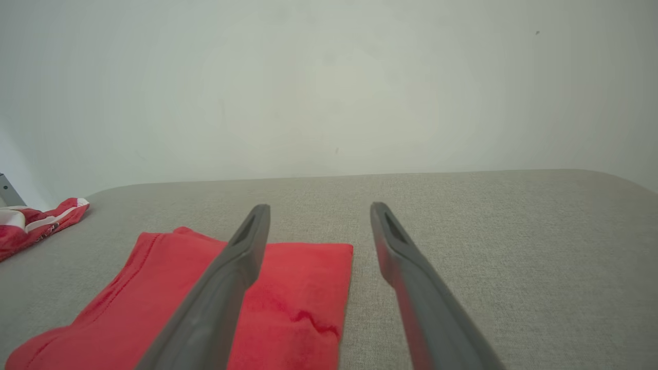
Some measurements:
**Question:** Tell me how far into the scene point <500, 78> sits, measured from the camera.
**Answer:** Looks like 459 mm.

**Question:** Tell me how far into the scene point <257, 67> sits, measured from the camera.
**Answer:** Looks like 537 mm.

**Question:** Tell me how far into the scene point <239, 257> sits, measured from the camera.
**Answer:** Looks like 82 mm.

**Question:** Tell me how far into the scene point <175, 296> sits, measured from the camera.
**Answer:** Looks like 203 mm.

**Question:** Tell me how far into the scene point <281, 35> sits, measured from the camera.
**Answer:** Looks like 499 mm.

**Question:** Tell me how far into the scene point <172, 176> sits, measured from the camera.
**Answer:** Looks like 715 mm.

